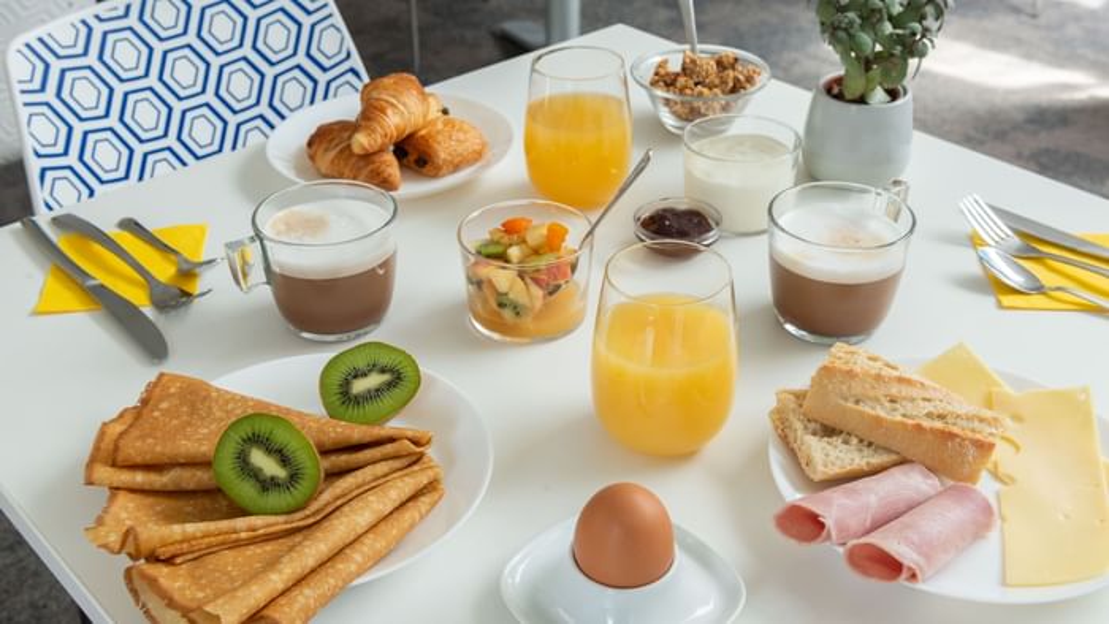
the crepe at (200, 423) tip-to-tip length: 16.9 cm
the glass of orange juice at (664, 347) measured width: 7.4 cm
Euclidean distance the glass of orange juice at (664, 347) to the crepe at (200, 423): 24.0 cm
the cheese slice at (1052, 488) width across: 5.3 cm
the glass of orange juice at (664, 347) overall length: 10.9 cm
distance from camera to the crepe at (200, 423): 90.8 cm
